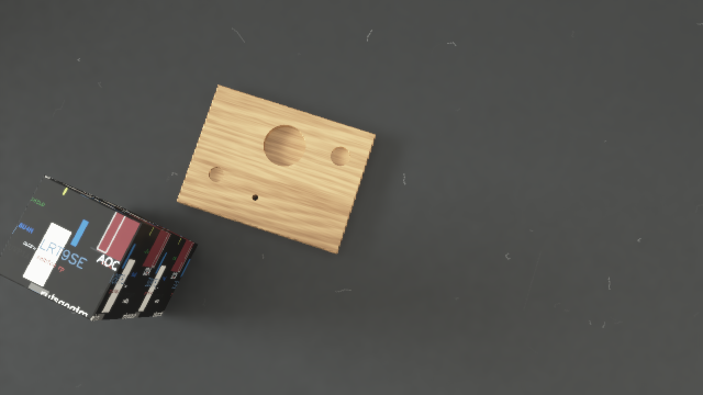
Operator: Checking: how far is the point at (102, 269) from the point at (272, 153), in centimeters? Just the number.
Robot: 18
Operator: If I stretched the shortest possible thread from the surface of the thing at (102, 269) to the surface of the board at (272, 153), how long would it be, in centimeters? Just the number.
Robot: 2
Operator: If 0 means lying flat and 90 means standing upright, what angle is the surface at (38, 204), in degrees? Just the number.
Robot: 0
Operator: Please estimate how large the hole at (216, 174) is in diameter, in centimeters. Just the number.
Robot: 1
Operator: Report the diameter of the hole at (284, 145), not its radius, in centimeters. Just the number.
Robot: 3
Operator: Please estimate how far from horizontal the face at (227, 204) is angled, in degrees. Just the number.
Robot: 0
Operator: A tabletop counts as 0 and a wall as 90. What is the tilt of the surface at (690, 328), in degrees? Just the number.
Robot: 0
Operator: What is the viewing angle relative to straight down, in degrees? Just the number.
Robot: 8
